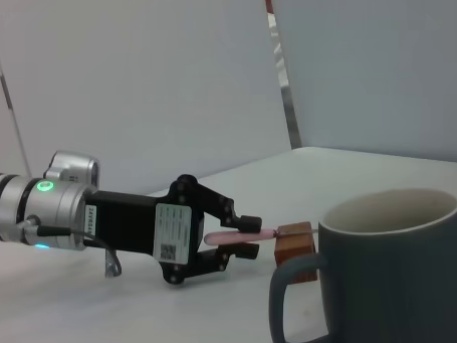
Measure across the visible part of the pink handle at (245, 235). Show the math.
Real span ≈ 6.1 cm
Edge pixels: (204, 240), (276, 232)
Apparent span = √((276 - 204)² + (240 - 232)²) = 72 px
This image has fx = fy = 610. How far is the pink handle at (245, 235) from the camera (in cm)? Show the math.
Distance = focal length · real span / apparent span = 610 · 6.1 / 72 = 51.7 cm
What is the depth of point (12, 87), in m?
0.812
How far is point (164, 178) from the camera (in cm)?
92.1
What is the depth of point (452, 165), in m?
0.739
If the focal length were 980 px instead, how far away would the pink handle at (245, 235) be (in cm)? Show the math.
Distance = focal length · real span / apparent span = 980 · 6.1 / 72 = 83.0 cm
